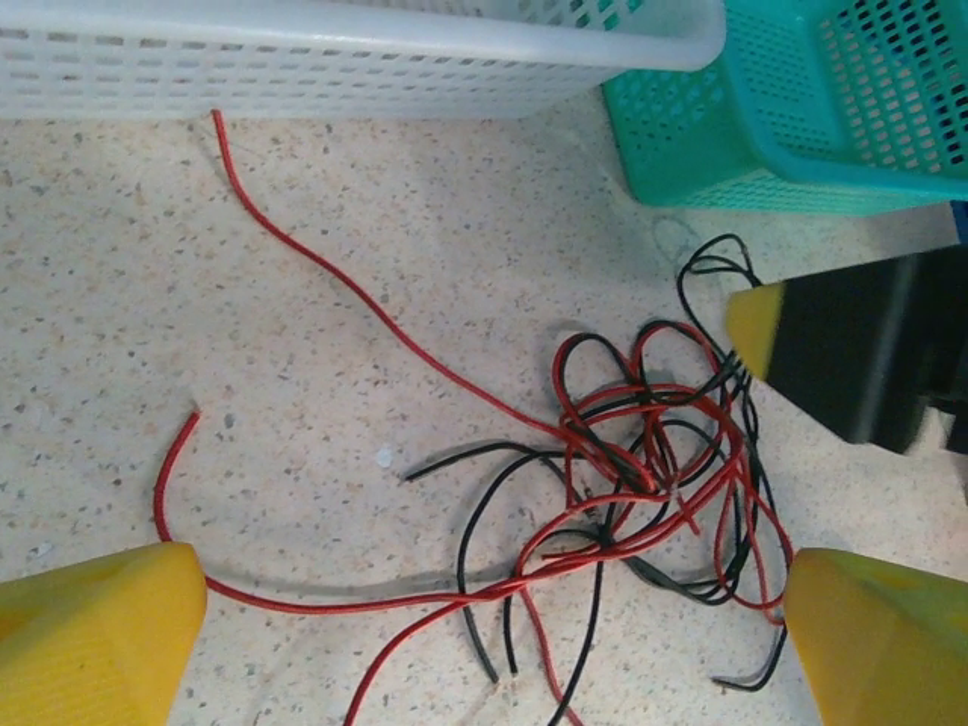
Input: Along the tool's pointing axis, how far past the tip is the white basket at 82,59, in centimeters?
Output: 11.9cm
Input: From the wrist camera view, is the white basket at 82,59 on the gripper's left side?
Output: yes
